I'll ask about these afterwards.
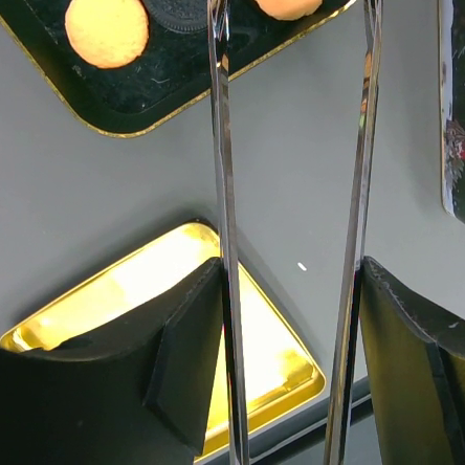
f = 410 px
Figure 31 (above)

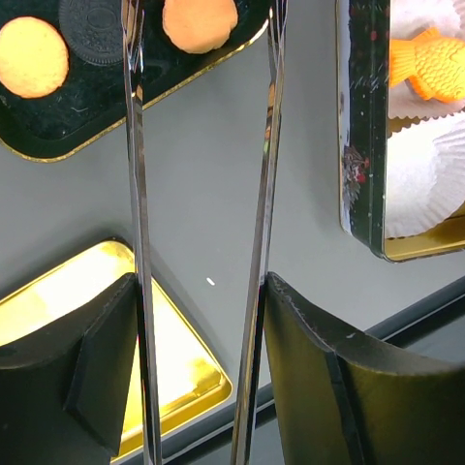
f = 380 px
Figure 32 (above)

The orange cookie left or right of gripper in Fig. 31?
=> left
